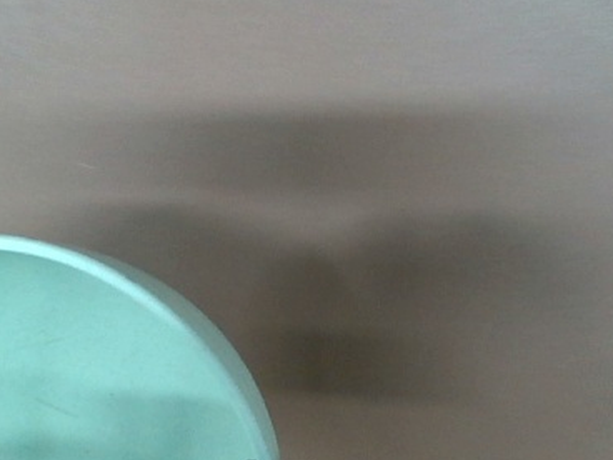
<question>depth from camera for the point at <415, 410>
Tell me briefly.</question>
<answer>About 0.259 metres.</answer>
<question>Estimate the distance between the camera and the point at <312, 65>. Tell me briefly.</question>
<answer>Looks like 0.237 metres.</answer>
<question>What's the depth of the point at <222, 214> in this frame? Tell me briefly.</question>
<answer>About 0.260 metres from the camera.</answer>
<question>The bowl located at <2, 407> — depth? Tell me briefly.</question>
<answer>0.183 metres.</answer>
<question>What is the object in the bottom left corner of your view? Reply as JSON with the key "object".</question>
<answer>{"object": "round mint-green dish or bowl"}</answer>
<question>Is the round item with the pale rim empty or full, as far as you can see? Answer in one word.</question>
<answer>Empty</answer>
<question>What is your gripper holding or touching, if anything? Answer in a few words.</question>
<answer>Nothing that can be seen</answer>
